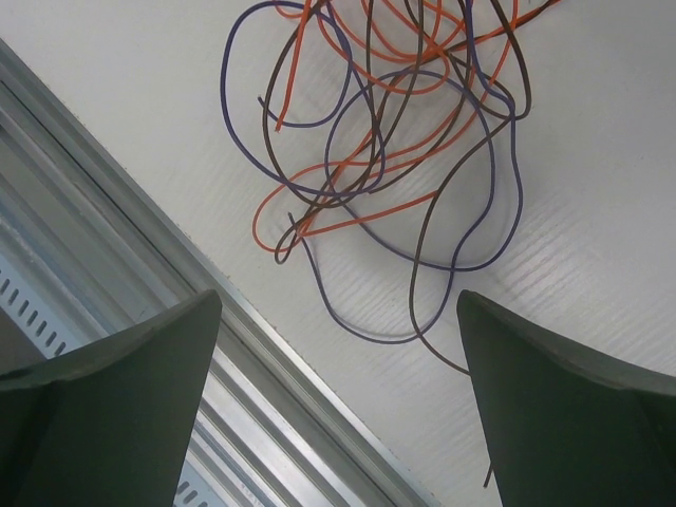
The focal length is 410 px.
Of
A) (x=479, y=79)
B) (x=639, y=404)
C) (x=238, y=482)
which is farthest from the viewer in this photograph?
(x=238, y=482)

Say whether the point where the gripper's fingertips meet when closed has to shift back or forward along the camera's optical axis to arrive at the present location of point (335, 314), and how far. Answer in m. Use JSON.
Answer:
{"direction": "forward", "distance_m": 0.100}

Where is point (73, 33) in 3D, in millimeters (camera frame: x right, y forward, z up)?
(-174, 267, 148)

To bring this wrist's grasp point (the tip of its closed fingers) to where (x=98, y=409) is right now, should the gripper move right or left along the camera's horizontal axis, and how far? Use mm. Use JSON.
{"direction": "left", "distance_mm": 45}

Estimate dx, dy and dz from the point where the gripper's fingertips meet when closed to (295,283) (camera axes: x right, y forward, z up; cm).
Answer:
(-2.6, 10.4, 0.3)

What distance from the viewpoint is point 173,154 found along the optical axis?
26.2cm

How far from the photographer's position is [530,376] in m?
0.10

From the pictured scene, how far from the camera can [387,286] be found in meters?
0.24

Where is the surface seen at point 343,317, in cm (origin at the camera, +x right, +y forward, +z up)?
(0.3, 24.8, -3.5)

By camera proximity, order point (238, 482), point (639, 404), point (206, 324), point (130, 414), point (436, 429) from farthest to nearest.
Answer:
point (238, 482) → point (436, 429) → point (206, 324) → point (130, 414) → point (639, 404)

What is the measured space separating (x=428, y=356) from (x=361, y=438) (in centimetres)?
7.2

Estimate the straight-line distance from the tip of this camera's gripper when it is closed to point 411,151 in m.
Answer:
0.11

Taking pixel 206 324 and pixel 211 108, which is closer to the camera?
pixel 206 324

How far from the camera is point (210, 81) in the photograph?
24.6 centimetres

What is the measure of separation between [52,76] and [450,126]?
0.876ft

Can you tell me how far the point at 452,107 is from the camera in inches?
8.33

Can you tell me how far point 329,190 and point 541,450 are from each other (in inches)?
6.90

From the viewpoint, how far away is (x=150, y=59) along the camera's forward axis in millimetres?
255

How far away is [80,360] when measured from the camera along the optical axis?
0.09 metres

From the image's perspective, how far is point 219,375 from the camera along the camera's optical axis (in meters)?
0.28

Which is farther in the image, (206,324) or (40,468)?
(206,324)

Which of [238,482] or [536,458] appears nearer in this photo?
[536,458]

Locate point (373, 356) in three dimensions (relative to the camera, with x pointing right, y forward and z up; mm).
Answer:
(20, 247, -58)

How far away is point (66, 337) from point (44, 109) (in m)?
0.17

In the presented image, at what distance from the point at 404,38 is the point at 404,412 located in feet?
0.69

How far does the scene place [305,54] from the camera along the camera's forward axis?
228 mm

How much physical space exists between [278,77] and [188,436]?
192mm
